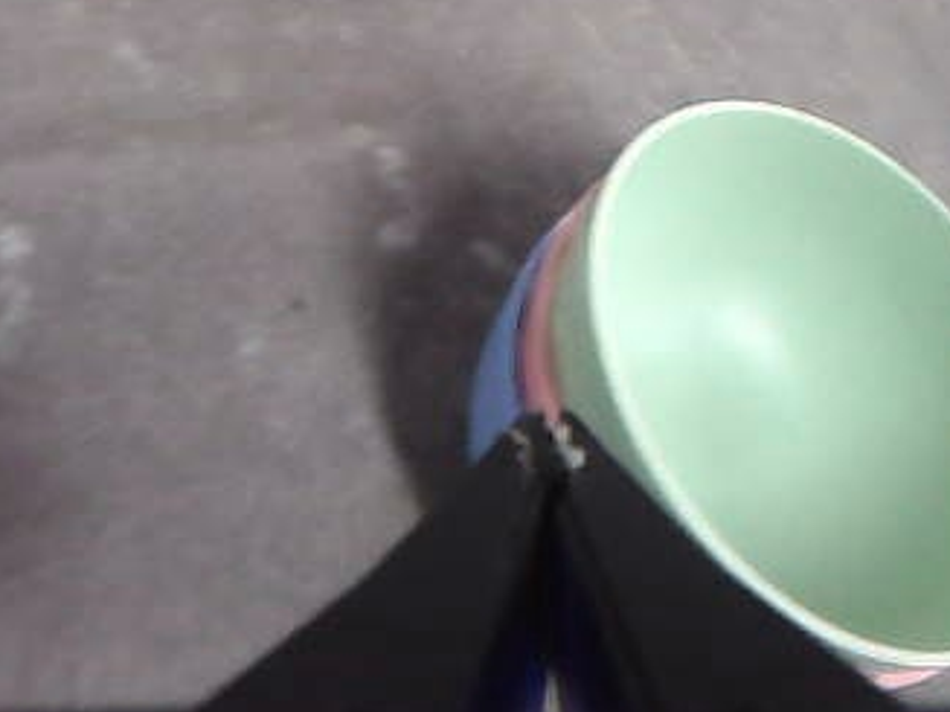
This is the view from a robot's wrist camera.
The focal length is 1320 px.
What side-to-side motion aligns the claw with the green bowl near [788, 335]? Reply in plain English.
Answer:
The lateral move that lines the hand up with the green bowl is 0.076 meters to the right.
Estimate how far from the lens the green bowl is. Reply in plain English.
Answer:
The camera sees the green bowl at a depth of 0.414 meters.
